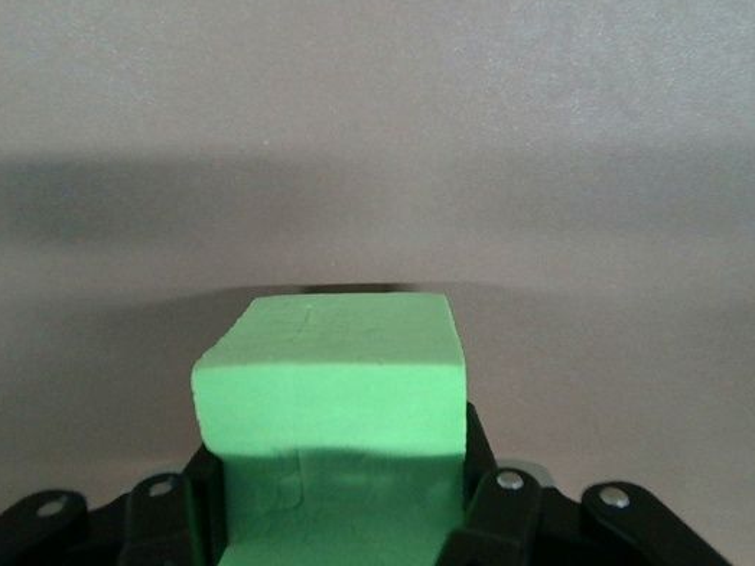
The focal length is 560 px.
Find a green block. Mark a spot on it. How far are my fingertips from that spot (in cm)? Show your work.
Where the fingertips would meet: pixel (352, 425), depth ≈ 16.4 cm
Green block: pixel (329, 399), depth ≈ 11.9 cm
Forward = object depth − fingertip depth = 11.9 − 16.4 = -4.5 cm
Right of the fingertips ≈ -0.2 cm
Down from the fingertips ≈ -2.2 cm
Total distance = √(forward² + right² + down²) = √((-4.5)² + (-0.2)² + (-2.2)²) = 5.0 cm
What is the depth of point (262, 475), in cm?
12.4
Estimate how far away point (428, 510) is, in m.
0.125
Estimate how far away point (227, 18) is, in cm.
17.8
